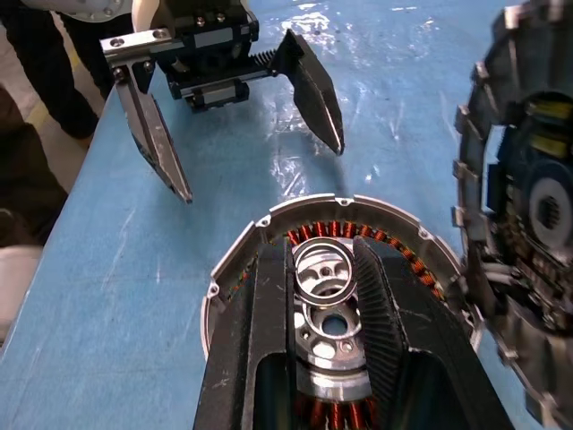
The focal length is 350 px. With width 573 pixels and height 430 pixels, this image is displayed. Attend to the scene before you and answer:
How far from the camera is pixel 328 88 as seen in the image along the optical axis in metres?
0.179

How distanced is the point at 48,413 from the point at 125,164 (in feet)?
0.460

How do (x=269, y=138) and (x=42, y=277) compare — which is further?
(x=269, y=138)

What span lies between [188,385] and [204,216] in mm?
86

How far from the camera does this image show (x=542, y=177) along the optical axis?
0.265 ft

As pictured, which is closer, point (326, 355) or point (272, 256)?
point (272, 256)

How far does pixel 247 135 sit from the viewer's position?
0.753ft

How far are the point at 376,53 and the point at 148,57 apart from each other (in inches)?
7.03

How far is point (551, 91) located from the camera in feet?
0.230

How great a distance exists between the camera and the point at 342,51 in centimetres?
28.0

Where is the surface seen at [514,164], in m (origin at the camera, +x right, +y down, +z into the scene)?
(0.059, -0.014, 0.090)

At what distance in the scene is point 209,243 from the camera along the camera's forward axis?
0.184 metres

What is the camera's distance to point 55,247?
0.192 m

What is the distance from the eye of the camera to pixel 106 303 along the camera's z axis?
169 mm

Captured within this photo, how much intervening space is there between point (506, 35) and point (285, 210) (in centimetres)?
9.0

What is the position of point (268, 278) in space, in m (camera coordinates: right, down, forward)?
(-0.004, 0.013, 0.078)

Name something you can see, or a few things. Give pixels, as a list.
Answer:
- small thin metal ring [328,272]

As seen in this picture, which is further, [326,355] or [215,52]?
[215,52]
